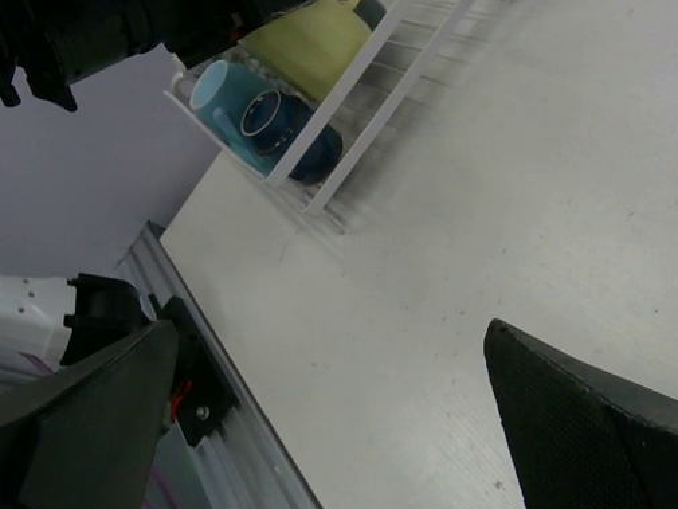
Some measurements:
does the spot at (177, 140) sit closer to the lens than the spot at (638, 407) does
no
So how much further back is the spot at (598, 49) than the spot at (101, 472), then? Report lengths in inches. Just the number.
12.4
Which of the spot at (653, 51) and the spot at (207, 423) is at the greater distance from the camera?
spot at (207, 423)
